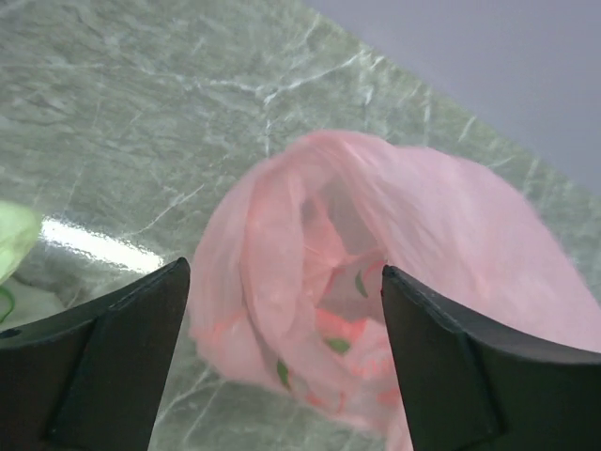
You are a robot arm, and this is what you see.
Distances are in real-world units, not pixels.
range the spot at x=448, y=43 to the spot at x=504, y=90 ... 11 centimeters.
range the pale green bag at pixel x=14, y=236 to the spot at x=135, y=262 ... 16 centimeters.
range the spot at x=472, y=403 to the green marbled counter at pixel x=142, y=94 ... 39 centimeters.
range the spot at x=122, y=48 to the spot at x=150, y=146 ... 11 centimeters.
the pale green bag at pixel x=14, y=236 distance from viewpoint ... 18 centimeters.
